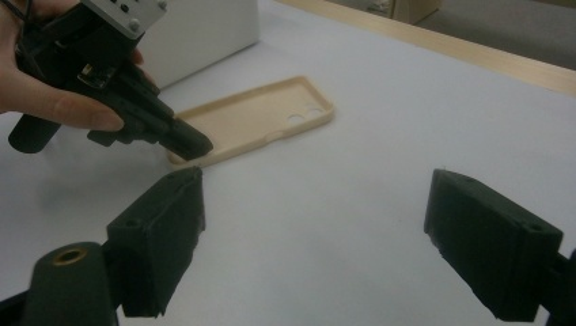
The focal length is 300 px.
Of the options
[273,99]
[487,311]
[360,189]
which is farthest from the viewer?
[273,99]

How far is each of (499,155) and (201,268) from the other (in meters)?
0.260

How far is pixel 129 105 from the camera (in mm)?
220

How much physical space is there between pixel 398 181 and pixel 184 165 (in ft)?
0.621

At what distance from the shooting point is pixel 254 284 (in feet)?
0.643

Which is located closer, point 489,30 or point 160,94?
point 160,94

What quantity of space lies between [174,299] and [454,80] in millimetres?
347

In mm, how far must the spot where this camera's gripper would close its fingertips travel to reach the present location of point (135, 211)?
62

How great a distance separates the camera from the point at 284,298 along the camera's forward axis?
0.189 meters

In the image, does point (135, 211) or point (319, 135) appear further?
point (319, 135)

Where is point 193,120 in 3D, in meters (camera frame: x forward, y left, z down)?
(0.313, 0.099, -0.045)

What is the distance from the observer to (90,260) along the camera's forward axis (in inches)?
2.37

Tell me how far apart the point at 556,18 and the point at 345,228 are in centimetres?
241.5

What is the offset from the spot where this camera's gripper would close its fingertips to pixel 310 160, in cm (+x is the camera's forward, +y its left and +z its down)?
(15.3, -1.2, -0.8)

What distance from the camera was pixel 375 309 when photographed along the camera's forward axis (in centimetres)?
18.0

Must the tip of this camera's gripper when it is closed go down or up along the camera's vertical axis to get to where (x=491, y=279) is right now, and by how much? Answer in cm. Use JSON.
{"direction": "down", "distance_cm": 2.3}

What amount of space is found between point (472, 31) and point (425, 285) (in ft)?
6.798

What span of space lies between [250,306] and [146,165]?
167 millimetres

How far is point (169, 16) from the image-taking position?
0.316 m

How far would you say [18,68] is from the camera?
0.604ft

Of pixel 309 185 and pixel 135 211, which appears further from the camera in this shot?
pixel 309 185

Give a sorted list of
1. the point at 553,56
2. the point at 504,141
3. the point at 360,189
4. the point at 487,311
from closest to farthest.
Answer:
the point at 487,311 < the point at 360,189 < the point at 504,141 < the point at 553,56

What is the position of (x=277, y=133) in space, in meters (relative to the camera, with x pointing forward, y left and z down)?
(0.285, 0.009, -0.028)

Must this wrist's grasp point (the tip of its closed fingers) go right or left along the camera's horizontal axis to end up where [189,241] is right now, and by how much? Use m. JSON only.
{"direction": "left", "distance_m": 0.037}

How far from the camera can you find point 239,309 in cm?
18.6

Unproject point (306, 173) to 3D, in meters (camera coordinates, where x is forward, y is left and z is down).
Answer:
(0.256, -0.016, 0.009)

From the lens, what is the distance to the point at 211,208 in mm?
239
